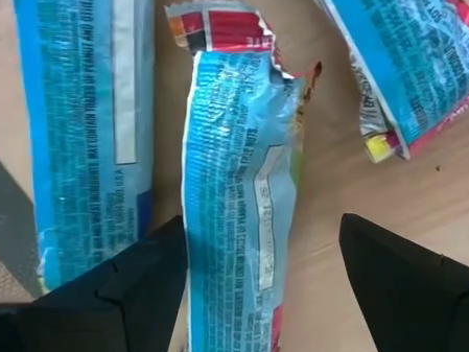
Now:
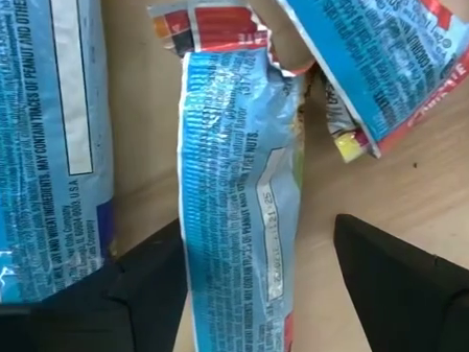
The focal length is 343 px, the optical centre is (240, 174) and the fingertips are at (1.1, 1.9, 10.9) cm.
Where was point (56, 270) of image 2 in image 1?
[96, 254]
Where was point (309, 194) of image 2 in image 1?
[328, 192]
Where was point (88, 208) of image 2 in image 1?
[130, 196]
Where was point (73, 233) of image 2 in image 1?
[114, 220]
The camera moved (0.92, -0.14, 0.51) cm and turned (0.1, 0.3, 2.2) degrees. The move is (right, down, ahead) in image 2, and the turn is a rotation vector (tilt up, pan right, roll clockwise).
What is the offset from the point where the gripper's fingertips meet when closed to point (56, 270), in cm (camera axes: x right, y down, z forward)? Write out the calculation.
Same point in image 1: (96, 254)
Lens distortion: small
Without the rotation = (96, 254) rotated by (-0.1, -0.3, -2.2) degrees = (97, 260)
Shift in x = 97 - 56 = 41 px
Pixels from centre = 97 - 240 = -143 px
Depth = (focal length · move right - pixels from centre · move ahead) / shift = (343 · 0.92 - (-143) · 0.51) / 41 = (315.56 - (-72.93)) / 41 = 388.49 / 41 = 9.5 cm
Right of the camera = (x - centre x) · depth / focal length = (56 - 240) · 9.5 / 343 = -5.1 cm
Down from the camera = (y - centre y) · depth / focal length = (270 - 174) · 9.5 / 343 = 2.7 cm
Offset = (right, down, depth) - fingertips = (-5.1, 2.7, 9.5) - (1.1, 1.9, 10.9) = (-6.2, 0.8, -1.4) cm
Is that point where the fingertips would close? no
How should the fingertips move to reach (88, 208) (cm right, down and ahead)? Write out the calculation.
Same point in image 1: (130, 196)
Lens distortion: small
Without the rotation = (130, 196) rotated by (-0.1, -0.3, -2.2) degrees = (129, 201)
Shift in x = 129 - 88 = 41 px
Pixels from centre = 129 - 240 = -111 px
Depth = (focal length · move right - pixels from centre · move ahead) / shift = (343 · 0.92 - (-111) · 0.51) / 41 = (315.56 - (-56.61)) / 41 = 372.17 / 41 = 9.1 cm
Right of the camera = (x - centre x) · depth / focal length = (88 - 240) · 9.1 / 343 = -4.0 cm
Down from the camera = (y - centre y) · depth / focal length = (208 - 174) · 9.1 / 343 = 0.9 cm
Offset = (right, down, depth) - fingertips = (-4.0, 0.9, 9.1) - (1.1, 1.9, 10.9) = (-5.1, -1.0, -1.8) cm
Is that point where the fingertips would close? no
